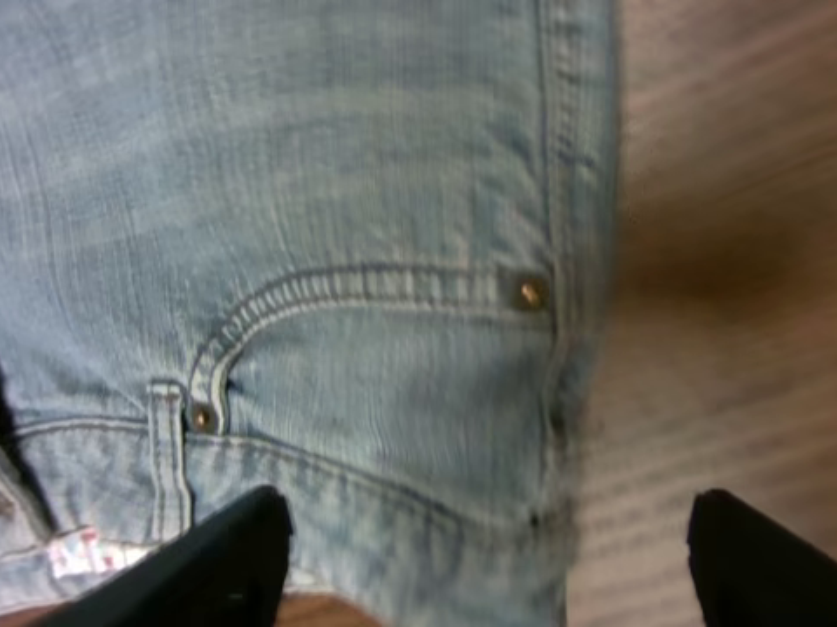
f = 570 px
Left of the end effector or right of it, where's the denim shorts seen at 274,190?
left
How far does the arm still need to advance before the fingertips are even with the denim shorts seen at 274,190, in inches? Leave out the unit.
3
